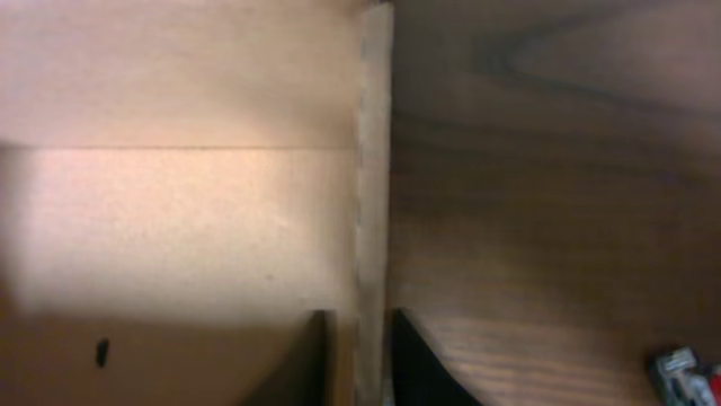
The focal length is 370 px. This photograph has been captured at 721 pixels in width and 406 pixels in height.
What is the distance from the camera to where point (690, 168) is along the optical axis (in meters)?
0.157

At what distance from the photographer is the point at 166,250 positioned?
16.4 cm

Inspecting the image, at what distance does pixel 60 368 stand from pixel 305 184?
134mm

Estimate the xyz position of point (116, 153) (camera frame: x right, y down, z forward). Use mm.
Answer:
(-114, -22, 171)

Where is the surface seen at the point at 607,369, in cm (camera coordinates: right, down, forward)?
(10.3, 6.9, 14.9)

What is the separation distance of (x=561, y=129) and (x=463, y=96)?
0.046m

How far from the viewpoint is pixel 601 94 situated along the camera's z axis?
163 millimetres

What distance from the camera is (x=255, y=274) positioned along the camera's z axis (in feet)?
0.525

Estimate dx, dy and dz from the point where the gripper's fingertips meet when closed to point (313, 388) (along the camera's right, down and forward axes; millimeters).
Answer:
(-8, 2, -24)

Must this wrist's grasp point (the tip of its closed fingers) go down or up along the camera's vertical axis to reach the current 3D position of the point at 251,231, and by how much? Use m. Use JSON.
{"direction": "up", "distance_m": 0.021}

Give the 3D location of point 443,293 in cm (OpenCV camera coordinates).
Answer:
(3.7, 3.9, 15.5)

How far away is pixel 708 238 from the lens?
0.504ft

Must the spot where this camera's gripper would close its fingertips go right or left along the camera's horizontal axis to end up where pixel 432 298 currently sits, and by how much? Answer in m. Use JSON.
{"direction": "right", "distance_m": 0.032}

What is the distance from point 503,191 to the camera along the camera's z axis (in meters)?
0.160

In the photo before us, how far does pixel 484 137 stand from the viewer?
6.44 inches

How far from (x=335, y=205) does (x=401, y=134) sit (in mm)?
44

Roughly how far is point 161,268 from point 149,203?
0.100 ft

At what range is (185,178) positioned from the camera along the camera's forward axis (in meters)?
0.167

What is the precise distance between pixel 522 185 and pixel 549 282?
1.68 inches

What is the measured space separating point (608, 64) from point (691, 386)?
136 mm

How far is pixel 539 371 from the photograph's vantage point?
0.150m

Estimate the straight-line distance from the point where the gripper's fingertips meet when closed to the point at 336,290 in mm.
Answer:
62
